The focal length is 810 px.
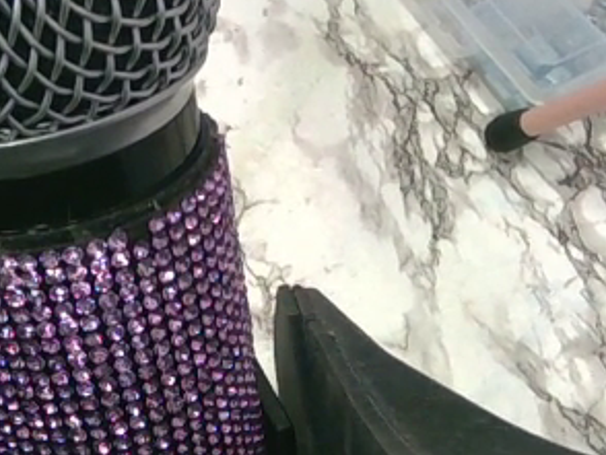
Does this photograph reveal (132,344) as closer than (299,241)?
Yes

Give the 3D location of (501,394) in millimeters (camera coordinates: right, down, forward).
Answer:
(89, 76, 388)

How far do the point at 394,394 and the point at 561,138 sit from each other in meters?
0.379

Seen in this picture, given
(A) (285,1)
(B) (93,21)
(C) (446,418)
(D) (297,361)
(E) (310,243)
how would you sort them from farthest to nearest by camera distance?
(A) (285,1) → (E) (310,243) → (D) (297,361) → (C) (446,418) → (B) (93,21)

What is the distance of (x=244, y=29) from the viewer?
49.3cm

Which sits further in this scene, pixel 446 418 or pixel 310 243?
pixel 310 243

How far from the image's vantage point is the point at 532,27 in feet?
1.446

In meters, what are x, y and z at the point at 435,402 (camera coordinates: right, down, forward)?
(0.015, 0.020, 0.096)

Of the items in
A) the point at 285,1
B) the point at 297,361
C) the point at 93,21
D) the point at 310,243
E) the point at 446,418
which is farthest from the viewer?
the point at 285,1

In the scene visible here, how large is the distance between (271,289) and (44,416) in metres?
0.326

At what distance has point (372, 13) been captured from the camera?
1.620ft

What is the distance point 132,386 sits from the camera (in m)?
0.089

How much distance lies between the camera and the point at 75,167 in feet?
0.254

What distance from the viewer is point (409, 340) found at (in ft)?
1.314

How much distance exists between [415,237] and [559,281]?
0.071 meters

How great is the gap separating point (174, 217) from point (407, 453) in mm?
32

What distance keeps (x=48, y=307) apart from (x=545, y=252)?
366 millimetres

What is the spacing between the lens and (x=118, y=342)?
0.086 meters

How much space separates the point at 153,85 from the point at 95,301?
23mm

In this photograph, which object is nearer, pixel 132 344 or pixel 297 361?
pixel 132 344

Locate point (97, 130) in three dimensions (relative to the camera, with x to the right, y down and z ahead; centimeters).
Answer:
(-2.0, -0.9, 7.6)

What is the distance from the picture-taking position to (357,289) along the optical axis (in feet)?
1.356

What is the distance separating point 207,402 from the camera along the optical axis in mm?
96
